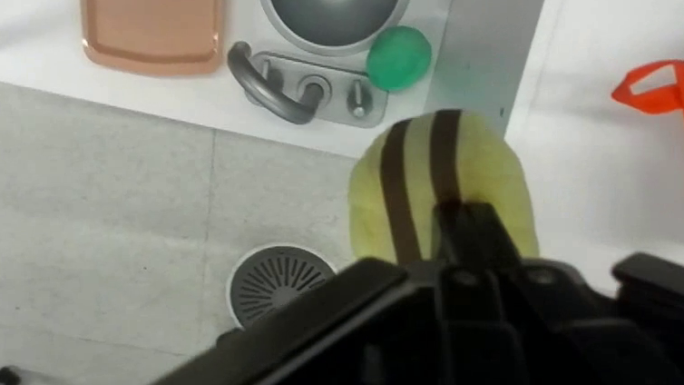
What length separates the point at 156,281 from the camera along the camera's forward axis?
1389mm

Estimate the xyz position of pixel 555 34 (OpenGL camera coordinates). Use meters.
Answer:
(0.107, 0.079, -0.331)

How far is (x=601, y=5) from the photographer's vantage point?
326mm

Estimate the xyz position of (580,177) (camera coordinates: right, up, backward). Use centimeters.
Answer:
(12.9, 0.8, -35.9)

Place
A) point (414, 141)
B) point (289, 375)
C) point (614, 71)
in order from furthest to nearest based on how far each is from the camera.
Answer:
point (614, 71) > point (414, 141) > point (289, 375)

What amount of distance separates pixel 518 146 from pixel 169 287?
1154 millimetres

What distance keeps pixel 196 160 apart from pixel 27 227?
393 mm

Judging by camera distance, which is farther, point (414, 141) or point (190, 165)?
point (190, 165)

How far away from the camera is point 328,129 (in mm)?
758

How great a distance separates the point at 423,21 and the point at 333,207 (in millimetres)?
637

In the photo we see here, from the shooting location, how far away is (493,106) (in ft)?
1.290

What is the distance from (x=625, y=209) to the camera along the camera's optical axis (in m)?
0.363

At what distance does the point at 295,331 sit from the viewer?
0.360ft

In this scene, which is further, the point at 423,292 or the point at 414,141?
the point at 414,141

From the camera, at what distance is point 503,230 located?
0.151 meters

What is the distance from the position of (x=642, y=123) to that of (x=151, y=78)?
55.6 cm

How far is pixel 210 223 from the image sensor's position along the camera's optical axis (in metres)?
1.334

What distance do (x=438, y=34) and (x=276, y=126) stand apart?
0.684ft

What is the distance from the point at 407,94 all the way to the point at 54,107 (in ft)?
2.712

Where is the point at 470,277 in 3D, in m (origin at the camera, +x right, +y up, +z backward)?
(0.024, -0.016, -0.126)

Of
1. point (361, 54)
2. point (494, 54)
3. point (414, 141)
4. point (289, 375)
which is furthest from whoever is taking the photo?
point (361, 54)

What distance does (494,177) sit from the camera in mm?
172

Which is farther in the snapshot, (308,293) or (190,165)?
(190,165)
